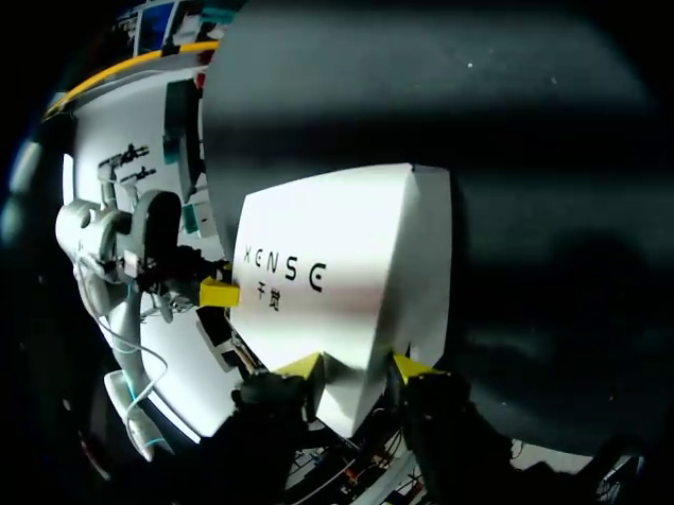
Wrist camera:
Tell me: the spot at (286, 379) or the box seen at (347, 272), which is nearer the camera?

the spot at (286, 379)

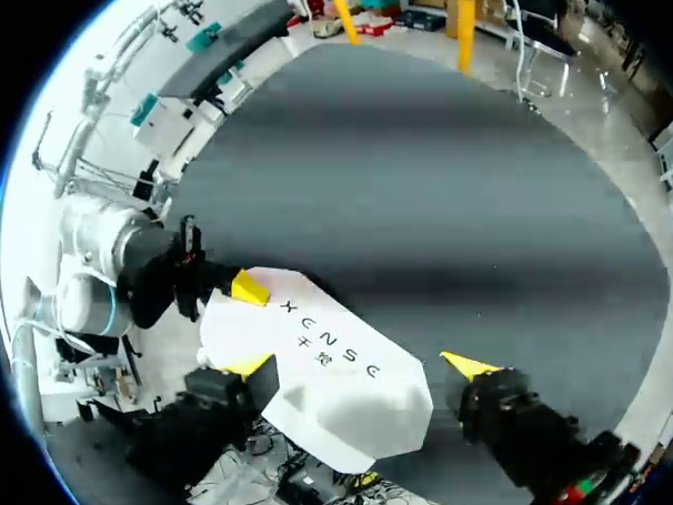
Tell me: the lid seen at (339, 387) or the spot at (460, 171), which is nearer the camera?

the lid seen at (339, 387)

